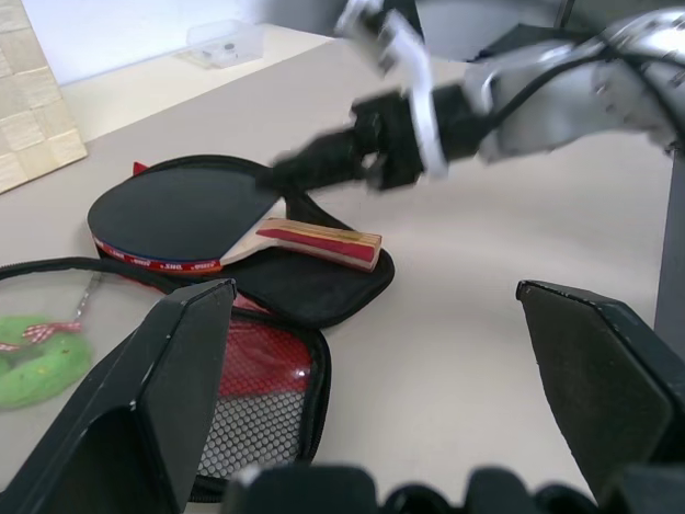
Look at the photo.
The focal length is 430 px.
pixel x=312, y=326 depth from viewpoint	0.287 m
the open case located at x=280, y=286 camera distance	0.316 m
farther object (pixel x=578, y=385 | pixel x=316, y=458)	pixel x=316, y=458
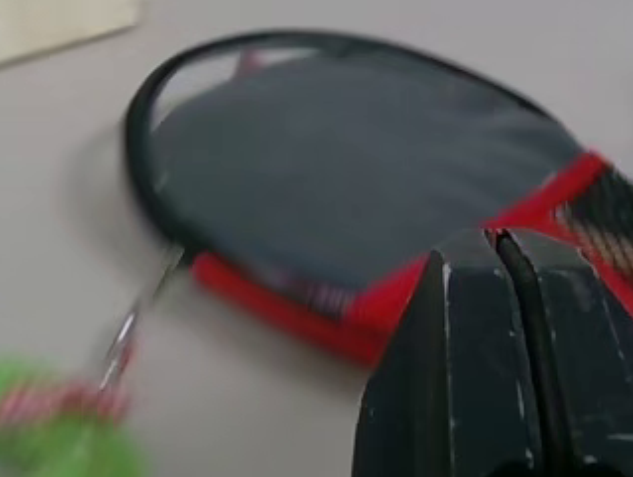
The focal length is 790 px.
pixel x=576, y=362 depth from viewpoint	0.067 m
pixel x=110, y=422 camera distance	0.236 m
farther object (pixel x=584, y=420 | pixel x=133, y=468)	pixel x=133, y=468
